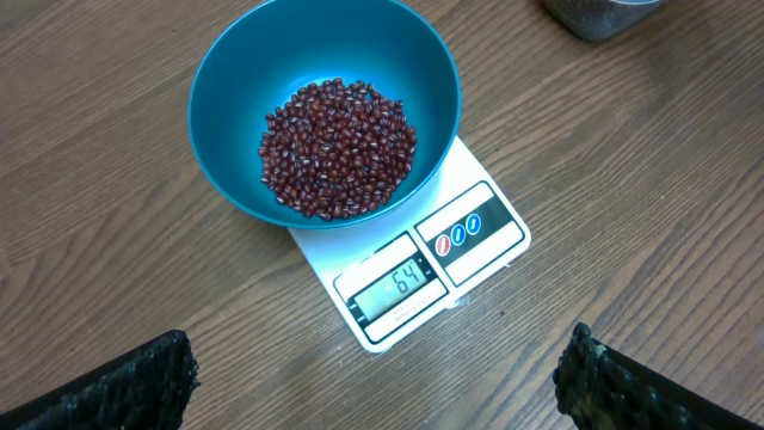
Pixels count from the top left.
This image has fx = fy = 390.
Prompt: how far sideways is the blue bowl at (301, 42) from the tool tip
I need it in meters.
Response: Left 0.061 meters.

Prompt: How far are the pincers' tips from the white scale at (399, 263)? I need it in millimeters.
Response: 195 millimeters.

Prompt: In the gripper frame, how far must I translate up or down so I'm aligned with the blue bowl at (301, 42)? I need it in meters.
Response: Up 0.062 meters.

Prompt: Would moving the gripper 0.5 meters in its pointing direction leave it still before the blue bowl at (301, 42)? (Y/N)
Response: N.

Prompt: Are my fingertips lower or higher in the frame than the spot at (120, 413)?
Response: Higher.

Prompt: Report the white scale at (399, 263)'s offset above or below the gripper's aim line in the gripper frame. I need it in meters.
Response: Down 0.087 meters.

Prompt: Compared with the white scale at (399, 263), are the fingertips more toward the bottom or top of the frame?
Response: Bottom.

